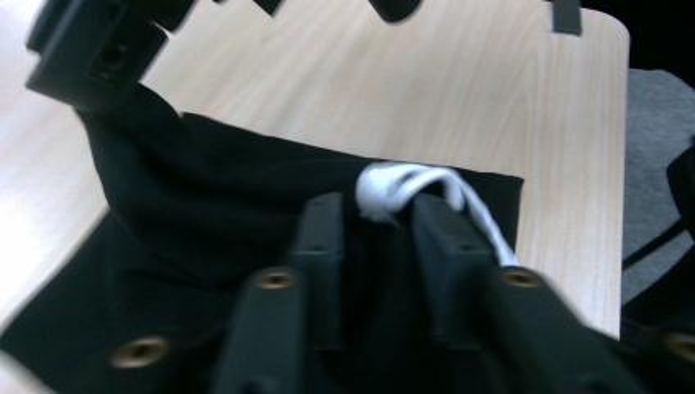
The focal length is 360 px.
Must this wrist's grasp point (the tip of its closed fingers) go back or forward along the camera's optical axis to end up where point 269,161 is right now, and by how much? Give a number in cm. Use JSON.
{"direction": "forward", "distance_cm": 9.7}

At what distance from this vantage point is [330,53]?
27.5 centimetres

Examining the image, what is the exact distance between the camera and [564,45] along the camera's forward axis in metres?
0.278

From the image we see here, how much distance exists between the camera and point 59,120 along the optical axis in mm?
247

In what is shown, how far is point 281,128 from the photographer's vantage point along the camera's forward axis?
0.237m

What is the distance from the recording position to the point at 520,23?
29.1 centimetres

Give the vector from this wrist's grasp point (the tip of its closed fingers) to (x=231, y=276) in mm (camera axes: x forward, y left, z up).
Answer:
(62, 67, -33)

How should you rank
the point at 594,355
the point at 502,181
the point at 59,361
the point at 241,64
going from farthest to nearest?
the point at 241,64 > the point at 502,181 > the point at 59,361 > the point at 594,355

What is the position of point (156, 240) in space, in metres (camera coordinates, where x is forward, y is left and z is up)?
(0.181, 0.097, -0.023)

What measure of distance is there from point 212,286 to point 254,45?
197 millimetres

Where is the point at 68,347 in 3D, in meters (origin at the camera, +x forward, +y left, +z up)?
(0.162, 0.128, -0.070)

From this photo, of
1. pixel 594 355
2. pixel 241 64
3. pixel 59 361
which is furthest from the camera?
pixel 241 64

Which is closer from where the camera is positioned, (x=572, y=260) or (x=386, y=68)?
(x=572, y=260)

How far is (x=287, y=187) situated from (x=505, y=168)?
133 millimetres

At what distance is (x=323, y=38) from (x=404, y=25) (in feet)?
0.220

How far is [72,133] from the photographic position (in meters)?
0.240

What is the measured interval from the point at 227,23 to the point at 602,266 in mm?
317

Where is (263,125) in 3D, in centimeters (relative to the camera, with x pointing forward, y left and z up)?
(23.9, 5.6, 4.8)

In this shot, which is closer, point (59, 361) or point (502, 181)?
point (59, 361)

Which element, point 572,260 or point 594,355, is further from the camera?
point 572,260

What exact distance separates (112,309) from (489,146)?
229 millimetres

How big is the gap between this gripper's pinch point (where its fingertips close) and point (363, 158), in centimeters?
11.3

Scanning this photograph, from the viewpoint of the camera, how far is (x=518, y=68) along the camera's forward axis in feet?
0.863

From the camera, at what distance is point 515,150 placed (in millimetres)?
224

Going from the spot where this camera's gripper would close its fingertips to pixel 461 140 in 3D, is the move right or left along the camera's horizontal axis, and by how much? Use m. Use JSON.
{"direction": "right", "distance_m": 0.064}

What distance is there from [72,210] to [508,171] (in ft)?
0.865

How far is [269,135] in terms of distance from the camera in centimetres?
23.4
